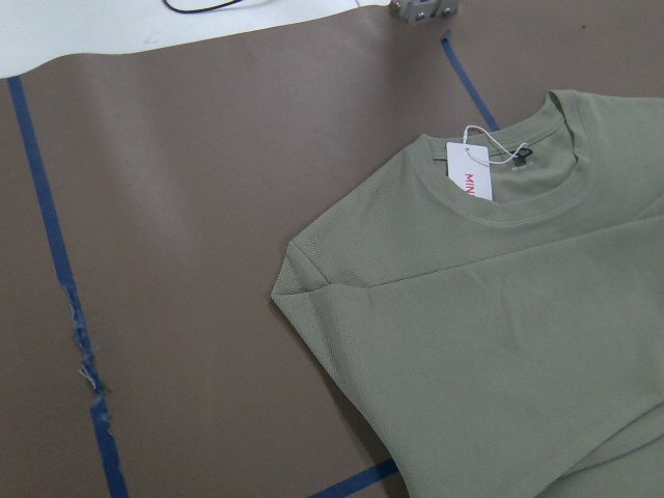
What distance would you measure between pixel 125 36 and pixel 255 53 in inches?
8.34

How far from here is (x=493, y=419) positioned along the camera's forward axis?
357 millimetres

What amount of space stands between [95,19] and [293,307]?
44.9cm

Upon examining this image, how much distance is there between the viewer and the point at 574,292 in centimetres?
41.3

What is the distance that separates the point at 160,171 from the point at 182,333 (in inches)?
5.34

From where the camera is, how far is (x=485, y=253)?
1.356 ft

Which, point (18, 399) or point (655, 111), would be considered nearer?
point (18, 399)

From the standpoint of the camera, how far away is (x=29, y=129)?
0.39m

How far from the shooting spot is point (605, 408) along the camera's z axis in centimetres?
37.4

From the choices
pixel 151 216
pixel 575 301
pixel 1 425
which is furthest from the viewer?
pixel 575 301

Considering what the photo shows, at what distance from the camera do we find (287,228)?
39.3 centimetres

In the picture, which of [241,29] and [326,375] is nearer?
[326,375]

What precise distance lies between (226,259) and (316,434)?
14.5cm

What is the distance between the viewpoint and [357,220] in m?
0.40

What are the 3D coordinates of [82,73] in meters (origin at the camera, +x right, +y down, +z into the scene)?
(-0.215, -0.153, 0.413)

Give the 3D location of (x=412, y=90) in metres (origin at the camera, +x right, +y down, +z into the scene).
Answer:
(0.078, -0.157, 0.471)

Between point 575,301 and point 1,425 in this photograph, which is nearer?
point 1,425

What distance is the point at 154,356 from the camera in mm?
337

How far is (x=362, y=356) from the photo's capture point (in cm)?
35.9

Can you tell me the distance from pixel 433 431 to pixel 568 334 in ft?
0.47

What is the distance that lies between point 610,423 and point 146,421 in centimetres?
34.0

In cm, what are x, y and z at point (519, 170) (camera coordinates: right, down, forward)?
(17.6, -7.7, 45.5)

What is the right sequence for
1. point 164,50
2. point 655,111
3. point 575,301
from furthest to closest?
point 655,111 > point 164,50 > point 575,301
